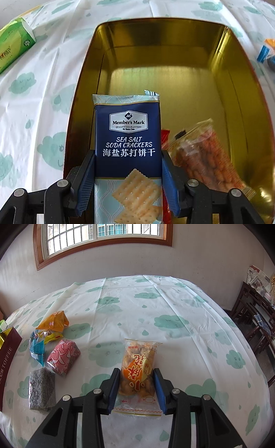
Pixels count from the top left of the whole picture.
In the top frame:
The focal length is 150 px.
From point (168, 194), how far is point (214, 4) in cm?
39.4

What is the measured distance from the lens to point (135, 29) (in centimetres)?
17.6

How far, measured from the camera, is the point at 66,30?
249 millimetres

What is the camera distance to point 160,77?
0.185 meters

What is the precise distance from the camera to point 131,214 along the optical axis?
90 mm

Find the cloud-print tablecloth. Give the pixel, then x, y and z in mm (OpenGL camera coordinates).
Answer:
(12, 125), at (-188, -20, -175)

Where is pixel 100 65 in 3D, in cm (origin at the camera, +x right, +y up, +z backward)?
(-4.6, 5.8, -18.4)

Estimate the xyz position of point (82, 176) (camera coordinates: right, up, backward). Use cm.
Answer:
(-3.2, -3.8, -8.1)

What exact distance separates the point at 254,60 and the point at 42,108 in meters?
0.336

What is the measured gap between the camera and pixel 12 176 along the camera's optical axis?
0.469 feet

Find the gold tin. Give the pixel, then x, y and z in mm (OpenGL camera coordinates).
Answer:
[251, 105], at (123, 8, -132)

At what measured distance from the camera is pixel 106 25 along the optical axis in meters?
0.166

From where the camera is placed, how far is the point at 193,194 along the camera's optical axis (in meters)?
0.068

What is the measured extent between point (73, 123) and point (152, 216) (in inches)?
3.66

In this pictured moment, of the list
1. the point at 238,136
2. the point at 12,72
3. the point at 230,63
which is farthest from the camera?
the point at 12,72

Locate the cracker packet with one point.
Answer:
(128, 142)

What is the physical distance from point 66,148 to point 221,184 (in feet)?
0.434

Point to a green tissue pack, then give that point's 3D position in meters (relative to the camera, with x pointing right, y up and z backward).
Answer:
(8, 48), at (-0.261, 0.134, -0.209)

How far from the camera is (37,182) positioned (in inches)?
5.52

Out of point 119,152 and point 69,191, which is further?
point 119,152

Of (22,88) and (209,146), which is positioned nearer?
(209,146)
